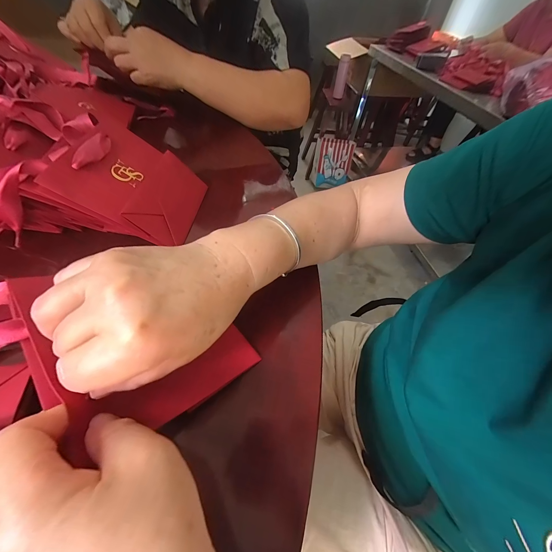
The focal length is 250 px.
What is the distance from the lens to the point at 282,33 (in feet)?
1.608

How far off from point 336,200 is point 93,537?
0.903ft

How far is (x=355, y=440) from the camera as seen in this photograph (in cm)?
35.3

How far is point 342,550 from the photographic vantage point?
0.896 feet

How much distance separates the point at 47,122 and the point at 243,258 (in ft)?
1.061

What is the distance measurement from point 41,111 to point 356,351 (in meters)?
0.548

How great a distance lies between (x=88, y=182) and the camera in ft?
0.864

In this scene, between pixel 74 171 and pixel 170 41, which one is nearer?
pixel 74 171

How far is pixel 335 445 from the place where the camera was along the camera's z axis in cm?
38.7

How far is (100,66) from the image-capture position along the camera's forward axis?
55.5 cm

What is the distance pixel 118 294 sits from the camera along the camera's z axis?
0.387ft

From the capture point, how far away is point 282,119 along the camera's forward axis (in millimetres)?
532

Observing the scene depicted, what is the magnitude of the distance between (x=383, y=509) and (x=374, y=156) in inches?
107.18

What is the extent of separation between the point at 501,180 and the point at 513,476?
202 mm

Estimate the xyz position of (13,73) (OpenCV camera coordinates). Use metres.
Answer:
(-0.468, -0.361, 0.449)

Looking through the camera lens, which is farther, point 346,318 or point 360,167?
point 360,167

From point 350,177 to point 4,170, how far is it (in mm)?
2396

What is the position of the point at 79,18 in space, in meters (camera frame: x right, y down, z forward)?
(-0.349, -0.456, 0.446)

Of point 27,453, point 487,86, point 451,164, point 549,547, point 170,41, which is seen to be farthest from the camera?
point 487,86

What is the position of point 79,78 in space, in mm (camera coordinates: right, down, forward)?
(-426, -428, 546)

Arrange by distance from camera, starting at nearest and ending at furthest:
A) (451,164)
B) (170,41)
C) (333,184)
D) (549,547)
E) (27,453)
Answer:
(27,453) → (549,547) → (451,164) → (170,41) → (333,184)

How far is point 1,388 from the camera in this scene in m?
0.186
